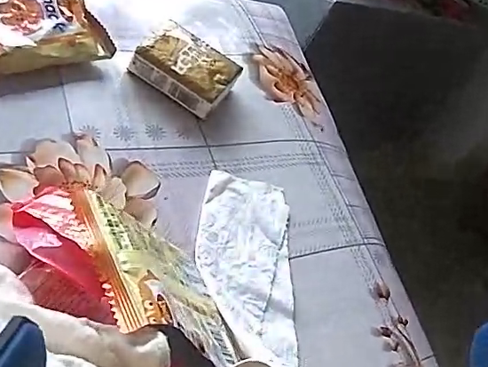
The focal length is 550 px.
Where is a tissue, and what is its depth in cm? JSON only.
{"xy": [252, 246], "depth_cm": 37.0}
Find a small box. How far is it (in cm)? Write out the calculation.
Position in the image: (186, 66)
Endpoints: (142, 41), (226, 95)
Span in pixels = √((226 − 142)² + (95 − 41)²) = 100 px
True span ≈ 7.6 cm
Depth = focal length × true span / span in pixels = 550 × 7.6 / 100 = 41.8 cm
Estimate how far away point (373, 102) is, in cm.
119.5
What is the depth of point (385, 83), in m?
1.14
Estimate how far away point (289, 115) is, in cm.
47.0
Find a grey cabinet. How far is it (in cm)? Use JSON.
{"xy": [342, 5], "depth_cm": 85.1}
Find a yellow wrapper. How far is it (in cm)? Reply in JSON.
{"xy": [137, 264], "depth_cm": 23.2}
